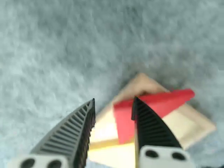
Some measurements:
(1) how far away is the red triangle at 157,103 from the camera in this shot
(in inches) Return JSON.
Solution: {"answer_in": 5.2}
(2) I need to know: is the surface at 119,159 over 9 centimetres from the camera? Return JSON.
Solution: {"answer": true}
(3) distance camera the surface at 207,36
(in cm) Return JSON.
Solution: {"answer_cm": 12.2}
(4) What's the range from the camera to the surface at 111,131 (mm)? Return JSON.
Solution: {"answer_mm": 172}
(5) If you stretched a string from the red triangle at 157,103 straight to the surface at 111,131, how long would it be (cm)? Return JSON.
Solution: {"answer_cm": 6.6}
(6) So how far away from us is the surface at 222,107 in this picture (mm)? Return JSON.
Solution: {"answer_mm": 173}
